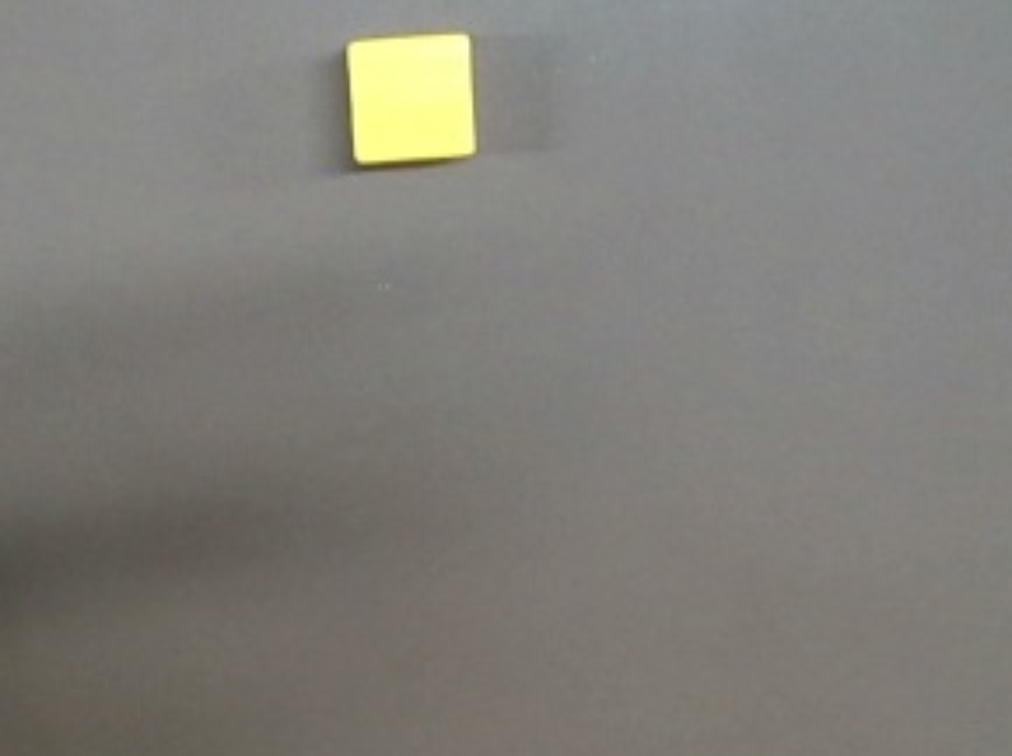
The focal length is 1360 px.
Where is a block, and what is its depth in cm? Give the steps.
Location: (411, 99)
Endpoints: (408, 37), (416, 163)
Size in pixels = sqrt((416 - 408)^2 + (163 - 37)^2) = 126 px
True size: about 5.2 cm
Distance = focal length * true size / size in pixels = 1360 * 5.2 / 126 = 56.1 cm
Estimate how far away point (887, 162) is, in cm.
60.1
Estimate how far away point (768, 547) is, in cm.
64.4
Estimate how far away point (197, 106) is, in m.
0.606
